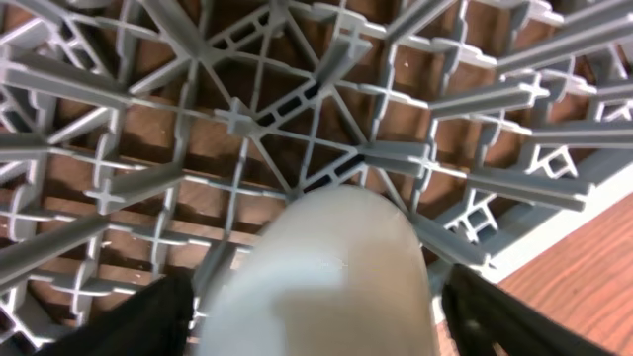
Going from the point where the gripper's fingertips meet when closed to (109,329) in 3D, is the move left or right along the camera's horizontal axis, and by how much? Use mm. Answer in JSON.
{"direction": "left", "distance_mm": 41}

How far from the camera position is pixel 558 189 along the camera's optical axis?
0.143m

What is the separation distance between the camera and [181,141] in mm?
185

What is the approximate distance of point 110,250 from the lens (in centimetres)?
20.5

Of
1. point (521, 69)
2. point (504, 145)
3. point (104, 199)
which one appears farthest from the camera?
point (504, 145)

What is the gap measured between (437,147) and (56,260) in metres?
0.257

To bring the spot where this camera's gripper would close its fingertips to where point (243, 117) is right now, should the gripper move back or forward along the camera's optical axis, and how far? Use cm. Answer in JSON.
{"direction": "forward", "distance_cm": 2.0}

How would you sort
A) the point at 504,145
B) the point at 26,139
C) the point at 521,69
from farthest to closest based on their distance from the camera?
the point at 504,145
the point at 521,69
the point at 26,139

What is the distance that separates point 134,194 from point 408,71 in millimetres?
176

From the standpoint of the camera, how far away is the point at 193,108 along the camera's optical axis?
0.192 m

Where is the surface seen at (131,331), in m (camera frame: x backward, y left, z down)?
(-0.070, 0.040, 0.034)

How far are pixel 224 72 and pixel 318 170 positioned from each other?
0.083 metres

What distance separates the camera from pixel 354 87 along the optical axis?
0.195m

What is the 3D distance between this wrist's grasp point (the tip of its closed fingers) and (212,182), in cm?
11.1

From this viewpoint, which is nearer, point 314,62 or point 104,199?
point 104,199

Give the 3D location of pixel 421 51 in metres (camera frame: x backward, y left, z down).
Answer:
(-0.209, -0.071, -0.082)

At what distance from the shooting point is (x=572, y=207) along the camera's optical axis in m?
0.138

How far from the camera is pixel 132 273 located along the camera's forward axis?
0.207 meters

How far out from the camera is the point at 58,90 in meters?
0.128

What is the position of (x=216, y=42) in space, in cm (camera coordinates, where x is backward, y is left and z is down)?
(-18.2, 5.5, -7.7)

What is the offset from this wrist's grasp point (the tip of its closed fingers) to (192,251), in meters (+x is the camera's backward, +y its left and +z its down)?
(-0.114, 0.079, 0.014)

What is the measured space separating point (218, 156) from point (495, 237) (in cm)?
19.1

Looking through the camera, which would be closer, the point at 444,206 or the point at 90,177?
the point at 90,177

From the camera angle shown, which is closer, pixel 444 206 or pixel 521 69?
pixel 521 69

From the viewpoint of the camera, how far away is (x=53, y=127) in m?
0.186

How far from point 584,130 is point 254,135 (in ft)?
0.608

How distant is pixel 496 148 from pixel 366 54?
11.2cm
